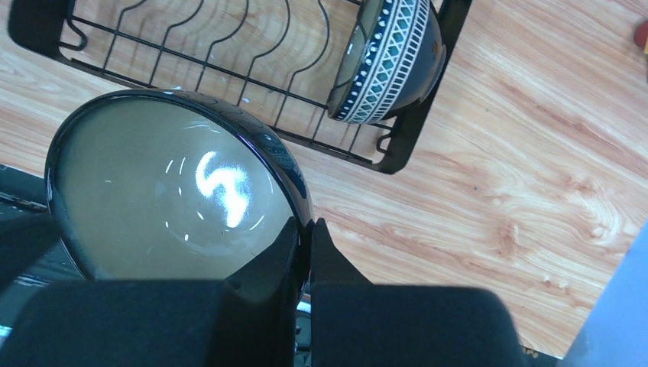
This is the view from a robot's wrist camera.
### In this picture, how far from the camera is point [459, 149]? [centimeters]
34.0 centimeters

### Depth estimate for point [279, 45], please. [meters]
0.295 meters

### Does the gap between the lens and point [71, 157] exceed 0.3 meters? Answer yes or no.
no

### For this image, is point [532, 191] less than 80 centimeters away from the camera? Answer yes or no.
yes

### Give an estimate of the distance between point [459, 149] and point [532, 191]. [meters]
0.103 meters

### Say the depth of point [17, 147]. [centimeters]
28.6 centimeters

